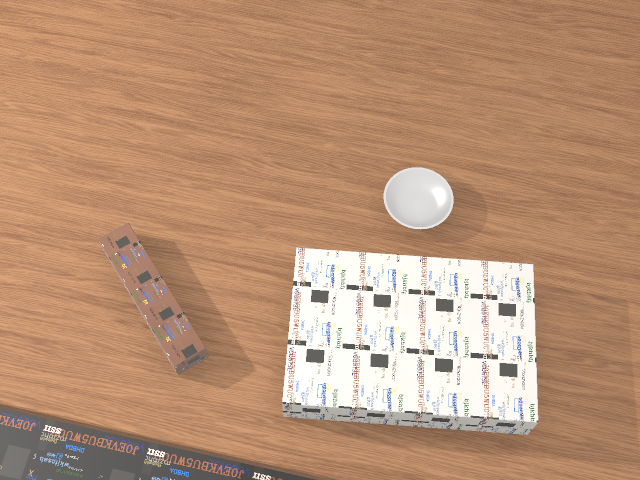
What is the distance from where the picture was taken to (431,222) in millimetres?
1230

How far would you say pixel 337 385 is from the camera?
1078 millimetres

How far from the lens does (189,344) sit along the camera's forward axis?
3.691ft

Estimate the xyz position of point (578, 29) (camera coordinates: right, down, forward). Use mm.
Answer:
(393, -320, 1386)

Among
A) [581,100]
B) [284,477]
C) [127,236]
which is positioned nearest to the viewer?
[127,236]

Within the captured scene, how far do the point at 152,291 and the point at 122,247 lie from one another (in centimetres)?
7.5

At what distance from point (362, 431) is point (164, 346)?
0.265 m

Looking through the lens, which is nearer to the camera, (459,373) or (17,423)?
(459,373)

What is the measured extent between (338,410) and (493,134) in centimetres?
47.6

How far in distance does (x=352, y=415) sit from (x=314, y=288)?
0.162 meters

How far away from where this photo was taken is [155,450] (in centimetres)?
196.5

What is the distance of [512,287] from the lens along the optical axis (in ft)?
3.724

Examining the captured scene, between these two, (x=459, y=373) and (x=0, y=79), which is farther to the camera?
(x=0, y=79)

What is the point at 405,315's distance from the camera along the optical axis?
3.666 feet

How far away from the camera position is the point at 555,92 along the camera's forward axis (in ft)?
4.383

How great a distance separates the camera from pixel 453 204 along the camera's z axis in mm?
1254

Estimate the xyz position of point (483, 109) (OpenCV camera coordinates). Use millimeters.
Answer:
(237, -189, 1322)
